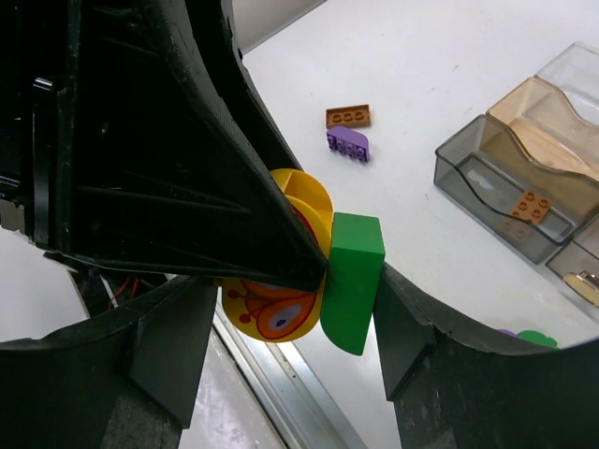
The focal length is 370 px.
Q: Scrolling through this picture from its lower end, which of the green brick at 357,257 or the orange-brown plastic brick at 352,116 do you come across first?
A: The green brick
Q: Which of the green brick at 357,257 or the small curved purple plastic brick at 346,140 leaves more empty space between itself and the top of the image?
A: The green brick
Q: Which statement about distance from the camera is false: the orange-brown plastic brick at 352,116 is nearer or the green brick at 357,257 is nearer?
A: The orange-brown plastic brick is nearer
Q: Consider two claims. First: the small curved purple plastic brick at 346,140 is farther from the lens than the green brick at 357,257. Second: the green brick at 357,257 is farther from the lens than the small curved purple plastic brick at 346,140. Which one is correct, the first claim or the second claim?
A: The first claim
